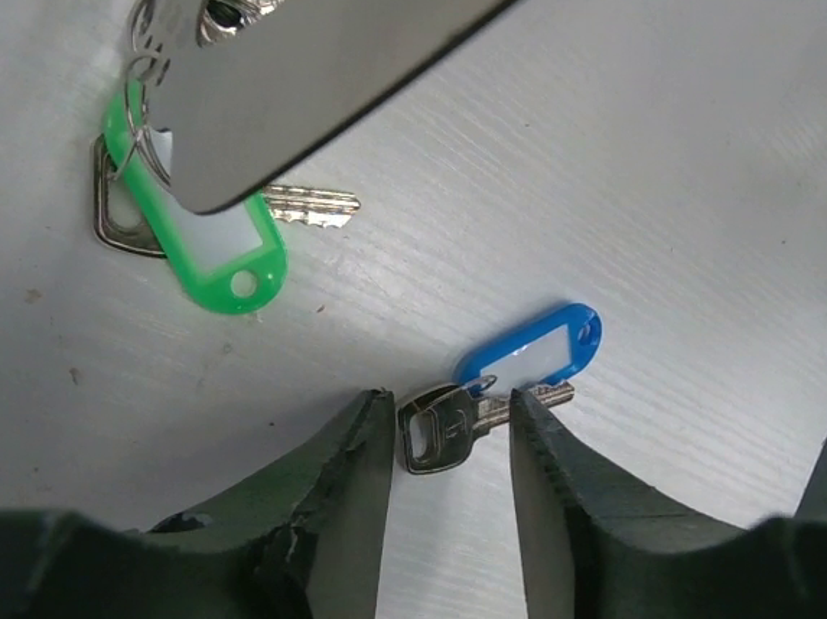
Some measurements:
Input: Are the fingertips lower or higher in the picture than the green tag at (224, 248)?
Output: lower
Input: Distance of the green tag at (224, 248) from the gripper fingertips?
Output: 61 mm
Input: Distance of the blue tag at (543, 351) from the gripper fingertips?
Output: 38 mm
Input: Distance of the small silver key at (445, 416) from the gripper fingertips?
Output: 7 mm
